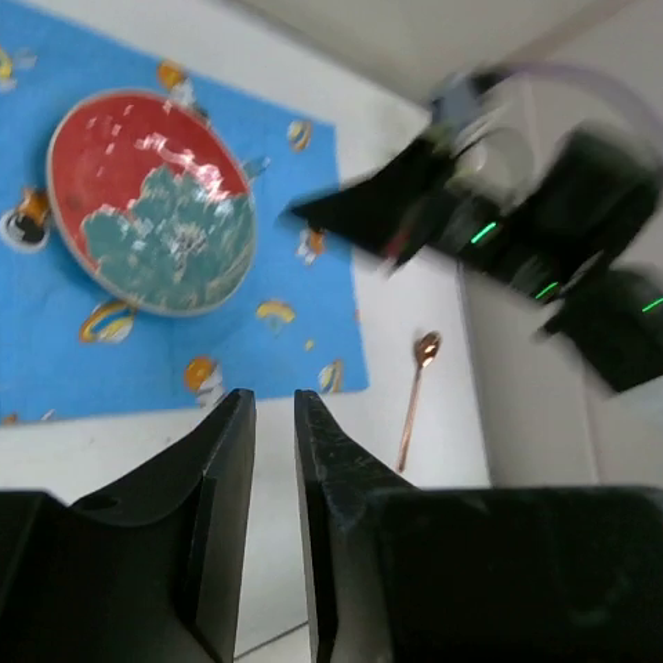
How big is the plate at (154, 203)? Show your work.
True span ≈ 21.4 cm
Opposite edges: (77, 104), (224, 300)
Apparent span = √((224 − 77)² + (300 − 104)²) = 245 px
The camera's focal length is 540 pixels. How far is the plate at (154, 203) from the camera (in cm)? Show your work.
Depth = focal length × true span / apparent span = 540 × 21.4 / 245 = 47.2 cm
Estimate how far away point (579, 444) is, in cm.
82.3
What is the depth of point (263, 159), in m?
0.63
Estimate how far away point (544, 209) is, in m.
0.36
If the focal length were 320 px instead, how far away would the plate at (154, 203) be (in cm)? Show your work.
Depth = focal length × true span / apparent span = 320 × 21.4 / 245 = 28.0 cm
